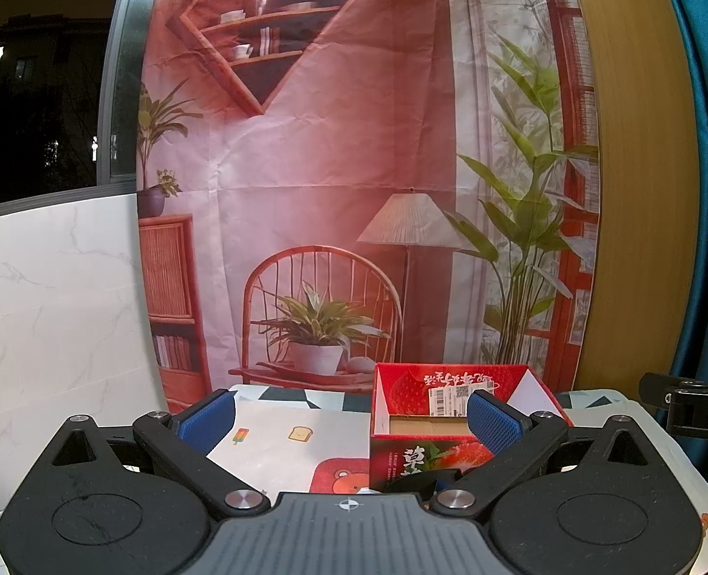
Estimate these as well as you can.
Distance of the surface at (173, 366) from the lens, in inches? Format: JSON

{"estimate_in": 39.0}

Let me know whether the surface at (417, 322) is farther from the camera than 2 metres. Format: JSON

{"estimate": false}

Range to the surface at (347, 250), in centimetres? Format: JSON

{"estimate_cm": 85.9}

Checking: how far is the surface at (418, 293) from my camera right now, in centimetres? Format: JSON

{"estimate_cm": 86.4}

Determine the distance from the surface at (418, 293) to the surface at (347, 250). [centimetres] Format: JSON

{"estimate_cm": 20.1}

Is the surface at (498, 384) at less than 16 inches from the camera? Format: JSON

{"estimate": false}

